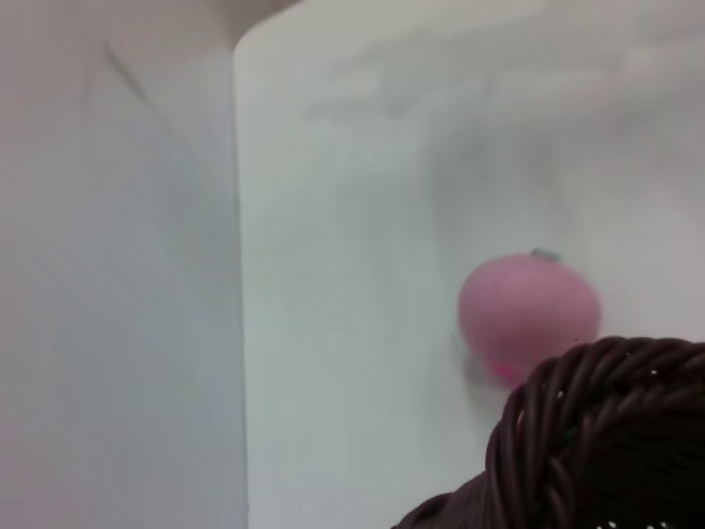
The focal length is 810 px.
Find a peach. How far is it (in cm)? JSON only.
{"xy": [528, 315], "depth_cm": 37.1}
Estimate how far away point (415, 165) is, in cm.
53.6
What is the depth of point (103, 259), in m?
0.409
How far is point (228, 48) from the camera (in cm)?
68.9
